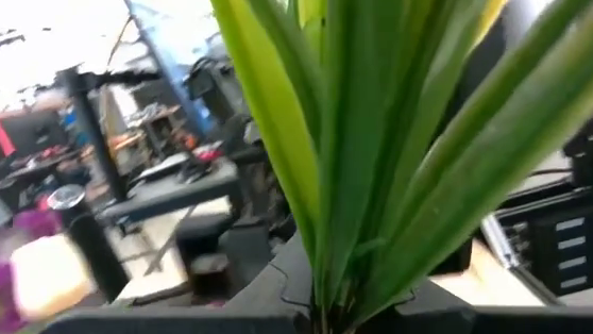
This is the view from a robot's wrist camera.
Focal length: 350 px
Query: the depth at the point at 23,82? I need it in centimeters.
Result: 380.9
Query: Any idea how far the point at 334,71 is from the point at 23,82? I need it in centimeters.
Result: 491.1
Query: Camera-to-point at 404,26 range? I need it in centimeters.
Result: 6.1
Query: How far from the camera would you say the point at 484,172 is? I need it in centimeters.
Result: 6.7
Query: Work out whether the point at 69,201 or the point at 291,32 is the more distant one.
Result: point at 69,201
